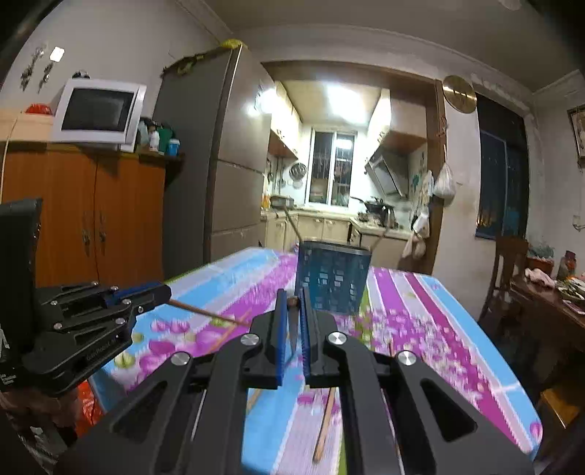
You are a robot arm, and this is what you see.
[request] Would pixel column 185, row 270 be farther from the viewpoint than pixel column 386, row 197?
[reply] No
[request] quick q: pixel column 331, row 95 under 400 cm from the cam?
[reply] Yes
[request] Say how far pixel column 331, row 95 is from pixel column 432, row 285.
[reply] It comes to 260.8 cm.
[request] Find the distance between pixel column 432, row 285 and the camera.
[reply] Its depth is about 66.8 cm.
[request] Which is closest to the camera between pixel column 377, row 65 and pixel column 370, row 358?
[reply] pixel column 370, row 358
